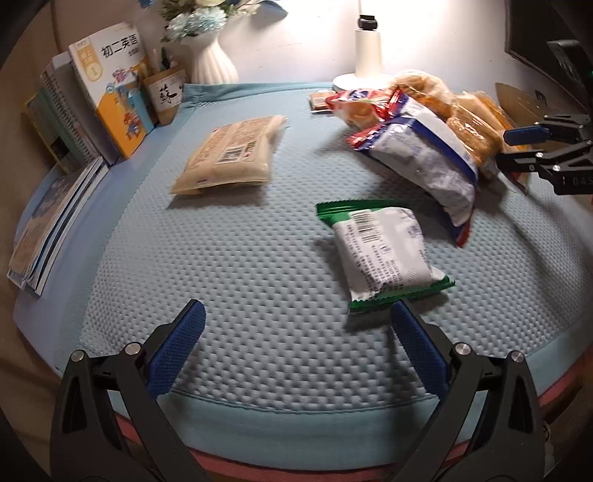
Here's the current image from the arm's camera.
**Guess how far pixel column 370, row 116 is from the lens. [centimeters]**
17.6

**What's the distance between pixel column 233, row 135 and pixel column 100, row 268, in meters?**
0.197

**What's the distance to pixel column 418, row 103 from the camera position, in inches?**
5.6

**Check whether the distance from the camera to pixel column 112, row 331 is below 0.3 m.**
yes

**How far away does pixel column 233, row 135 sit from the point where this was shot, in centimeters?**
22.0

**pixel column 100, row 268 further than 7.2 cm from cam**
yes

